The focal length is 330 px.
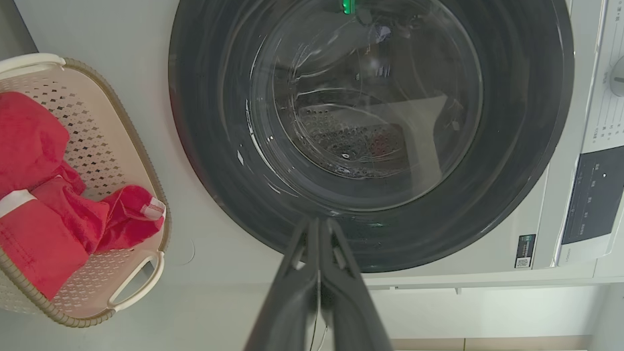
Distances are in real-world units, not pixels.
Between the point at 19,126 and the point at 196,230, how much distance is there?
0.877 feet

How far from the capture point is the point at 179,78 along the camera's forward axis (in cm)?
38.4

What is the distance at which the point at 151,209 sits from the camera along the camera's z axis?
0.432 meters

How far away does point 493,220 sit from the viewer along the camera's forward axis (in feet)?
1.305

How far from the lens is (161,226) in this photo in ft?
1.442

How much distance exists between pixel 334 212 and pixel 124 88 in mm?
312

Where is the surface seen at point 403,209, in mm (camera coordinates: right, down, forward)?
(126, 48, 447)

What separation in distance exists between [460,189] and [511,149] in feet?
0.263

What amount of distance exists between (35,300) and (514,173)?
0.500 metres

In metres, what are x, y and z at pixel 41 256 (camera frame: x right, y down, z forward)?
(-0.272, 0.082, 0.335)

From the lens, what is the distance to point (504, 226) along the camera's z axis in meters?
0.410

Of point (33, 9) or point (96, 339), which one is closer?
point (33, 9)

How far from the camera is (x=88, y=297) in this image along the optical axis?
15.15 inches

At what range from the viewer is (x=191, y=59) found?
1.239 feet

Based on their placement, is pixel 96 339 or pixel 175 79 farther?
pixel 96 339

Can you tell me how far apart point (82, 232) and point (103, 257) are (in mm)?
105

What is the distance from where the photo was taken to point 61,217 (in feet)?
1.137

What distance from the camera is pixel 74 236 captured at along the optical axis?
1.158ft

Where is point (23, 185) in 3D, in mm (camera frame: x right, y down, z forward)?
(-296, 11, 340)

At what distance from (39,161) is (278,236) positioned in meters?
0.286
